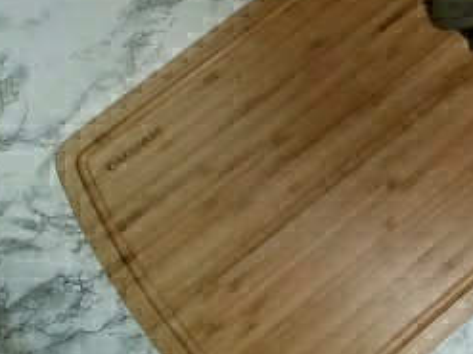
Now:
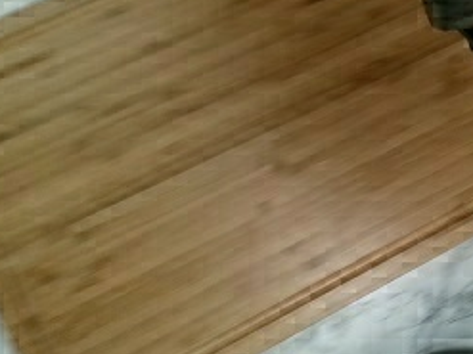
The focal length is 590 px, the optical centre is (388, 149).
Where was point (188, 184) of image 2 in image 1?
[315, 219]
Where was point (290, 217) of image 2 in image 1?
[415, 229]
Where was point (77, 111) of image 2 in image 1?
[200, 175]
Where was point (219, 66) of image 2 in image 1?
[317, 104]
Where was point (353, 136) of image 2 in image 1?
[455, 141]
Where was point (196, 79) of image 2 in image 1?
[299, 121]
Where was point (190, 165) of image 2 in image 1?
[313, 201]
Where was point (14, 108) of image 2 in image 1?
[143, 185]
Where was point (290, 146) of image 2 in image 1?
[399, 163]
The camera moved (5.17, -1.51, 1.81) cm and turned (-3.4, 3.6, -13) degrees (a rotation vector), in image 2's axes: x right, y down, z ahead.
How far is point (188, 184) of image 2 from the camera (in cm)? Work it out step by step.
Same point in image 1: (315, 219)
Lens distortion: small
With the camera's turn undone = (315, 219) rotated by (3.4, -3.6, 13) degrees = (268, 162)
Shift in x = 268 - 188 = 80 px
Pixels from centre = 268 - 388 = -120 px
Depth = (focal length * move right - pixels from centre * move ahead) / shift = (590 * 5.17 - (-120) * 1.81) / 80 = (3050.3 - (-217.2)) / 80 = 3267.5 / 80 = 40.8 cm
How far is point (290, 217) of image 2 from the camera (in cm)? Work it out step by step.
Same point in image 1: (415, 229)
Lens distortion: small
With the camera's turn undone = (415, 229) rotated by (3.4, -3.6, 13) degrees = (364, 194)
Shift in x = 364 - 290 = 74 px
Pixels from centre = 364 - 388 = -24 px
Depth = (focal length * move right - pixels from centre * move ahead) / shift = (590 * 5.17 - (-24) * 1.81) / 74 = (3050.3 - (-43.44)) / 74 = 3093.74 / 74 = 41.8 cm
